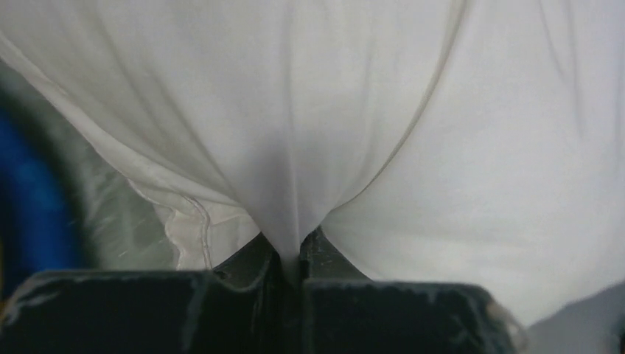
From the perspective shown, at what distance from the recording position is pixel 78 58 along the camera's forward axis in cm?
14.8

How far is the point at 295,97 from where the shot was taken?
0.174 metres

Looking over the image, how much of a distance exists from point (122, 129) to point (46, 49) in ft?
0.157

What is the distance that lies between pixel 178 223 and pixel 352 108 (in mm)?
120

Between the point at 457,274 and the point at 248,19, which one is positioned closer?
the point at 248,19

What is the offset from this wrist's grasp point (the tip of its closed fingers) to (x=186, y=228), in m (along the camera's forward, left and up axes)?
(0.032, 0.066, -0.011)

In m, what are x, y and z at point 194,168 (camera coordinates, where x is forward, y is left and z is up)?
(0.161, 0.060, 0.005)

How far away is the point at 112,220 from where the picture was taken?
25.1cm

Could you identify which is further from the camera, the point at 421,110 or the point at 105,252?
the point at 105,252

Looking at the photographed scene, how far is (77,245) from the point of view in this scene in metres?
0.230

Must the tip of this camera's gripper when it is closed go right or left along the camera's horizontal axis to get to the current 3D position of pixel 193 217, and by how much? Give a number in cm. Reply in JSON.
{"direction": "left", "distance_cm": 6.0}

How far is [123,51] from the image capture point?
0.147 m

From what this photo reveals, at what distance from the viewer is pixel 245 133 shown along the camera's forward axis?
0.164m

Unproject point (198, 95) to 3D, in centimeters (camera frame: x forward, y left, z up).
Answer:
(15.7, 5.6, 4.1)

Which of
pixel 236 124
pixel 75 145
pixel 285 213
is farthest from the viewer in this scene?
pixel 75 145

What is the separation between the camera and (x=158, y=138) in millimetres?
159

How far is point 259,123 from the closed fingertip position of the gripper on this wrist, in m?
0.054

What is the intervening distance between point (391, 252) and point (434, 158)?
0.223ft

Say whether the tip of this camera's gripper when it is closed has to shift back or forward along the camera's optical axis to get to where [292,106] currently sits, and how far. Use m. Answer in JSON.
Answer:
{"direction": "forward", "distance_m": 0.024}

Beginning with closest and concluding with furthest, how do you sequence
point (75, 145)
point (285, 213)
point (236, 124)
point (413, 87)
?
point (285, 213) < point (236, 124) < point (413, 87) < point (75, 145)

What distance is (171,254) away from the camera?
272 mm

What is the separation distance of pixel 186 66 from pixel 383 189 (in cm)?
13.2

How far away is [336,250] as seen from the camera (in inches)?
3.79

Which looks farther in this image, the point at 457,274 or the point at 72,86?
the point at 457,274

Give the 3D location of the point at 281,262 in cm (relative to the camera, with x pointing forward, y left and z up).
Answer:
(9.2, 0.9, -2.4)

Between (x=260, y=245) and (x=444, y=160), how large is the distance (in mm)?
156

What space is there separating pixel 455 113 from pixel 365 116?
0.224 feet
